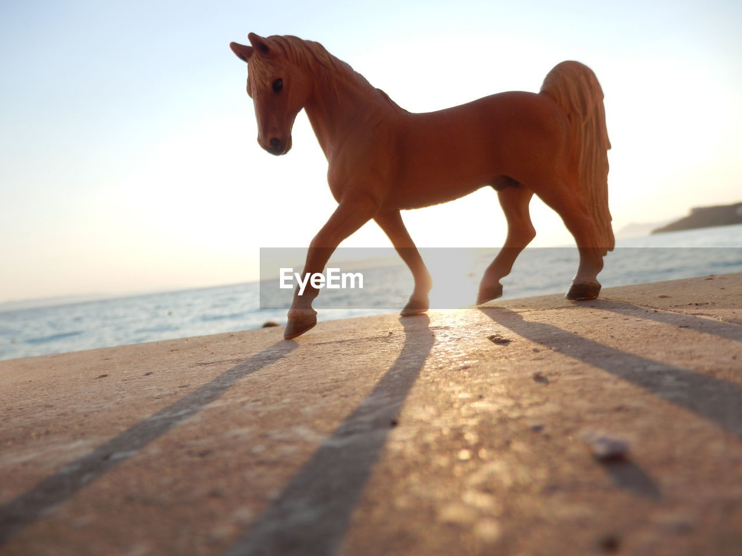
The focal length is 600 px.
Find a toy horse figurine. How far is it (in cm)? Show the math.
Pixel: (437, 158)
Endpoints: (259, 122), (607, 193)
Size in pixels = sqrt((607 - 259)^2 + (193 - 122)^2) = 355 px
Real size: about 12.8 cm
Distance from the camera = focal length * real size / size in pixels = 600 * 12.8 / 355 = 21.6 cm
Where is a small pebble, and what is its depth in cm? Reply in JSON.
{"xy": [606, 445], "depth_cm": 9.0}
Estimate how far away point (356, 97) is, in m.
0.22
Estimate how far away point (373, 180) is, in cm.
20.8
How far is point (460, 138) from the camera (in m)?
0.21
